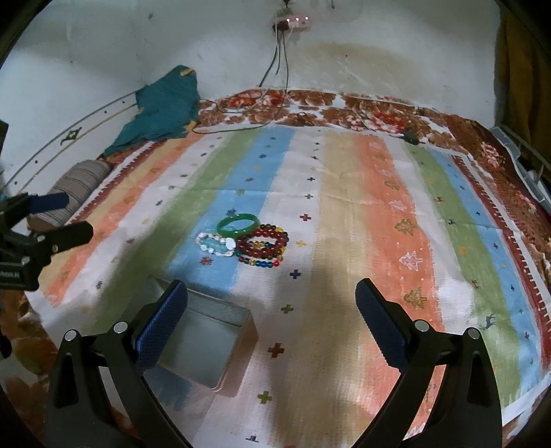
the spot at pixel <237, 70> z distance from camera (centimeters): 87
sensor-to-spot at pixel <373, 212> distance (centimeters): 37
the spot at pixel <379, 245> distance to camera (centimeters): 32
